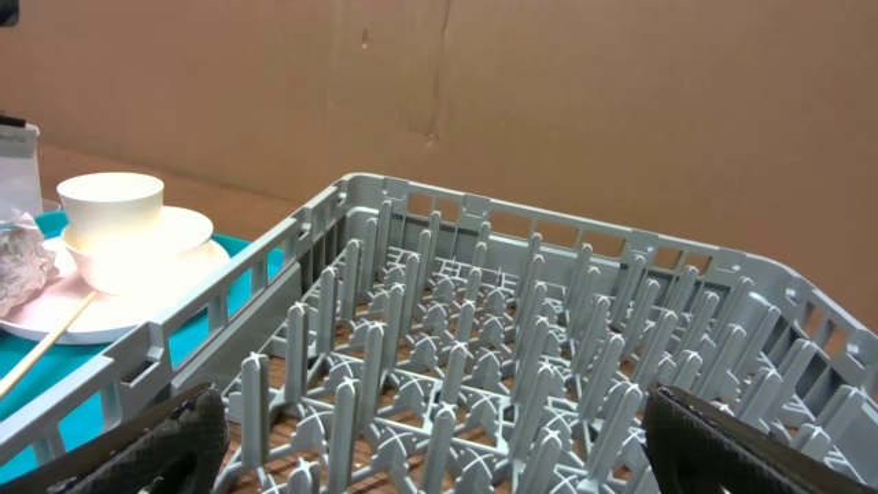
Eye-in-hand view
distance, fingertips to the white bowl @ <124, 272> (centimetres): 37.4
the round white plate @ <111, 314> side relative to gripper (left/right): left
remaining fingertip advance to the round white plate @ <111, 314> (centimetres): 21.3
